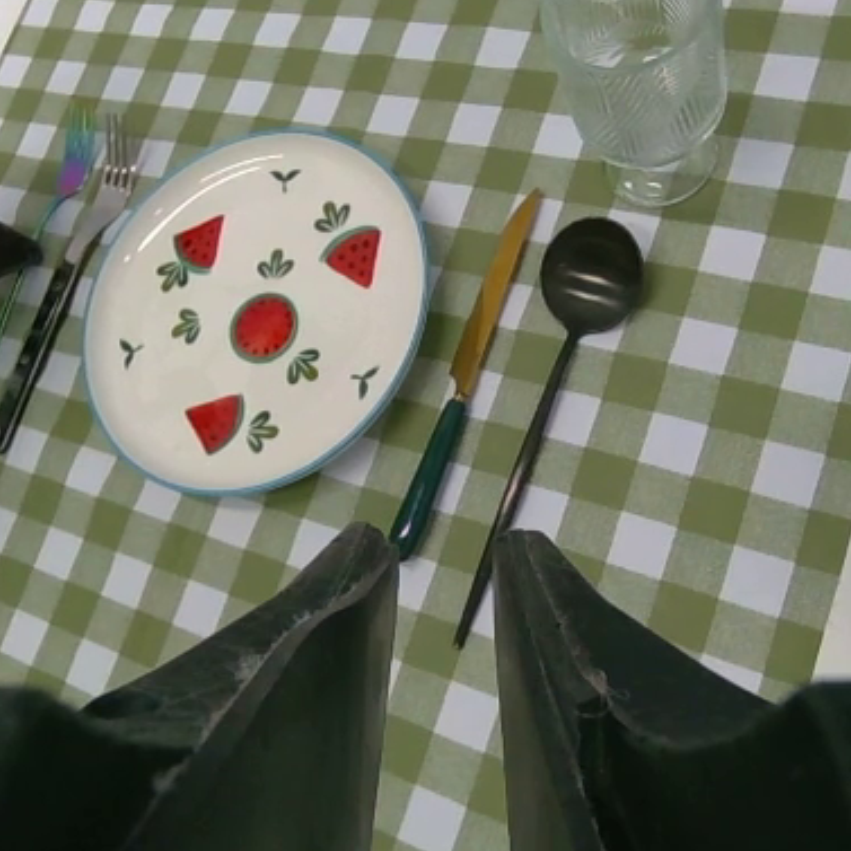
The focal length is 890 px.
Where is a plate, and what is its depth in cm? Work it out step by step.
Position in the image: (260, 292)
Opposite edges: (139, 469), (372, 158)
Size in pixels = √((372 − 139)² + (469 − 158)²) = 389 px
Actual size ≈ 20.4 cm
Depth = focal length × actual size / size in pixels = 890 × 20.4 / 389 = 46.7 cm
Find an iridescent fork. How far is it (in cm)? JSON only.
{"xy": [80, 154], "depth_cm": 56.0}
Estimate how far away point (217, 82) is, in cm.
54.0
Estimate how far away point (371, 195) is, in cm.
46.8
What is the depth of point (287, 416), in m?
0.45
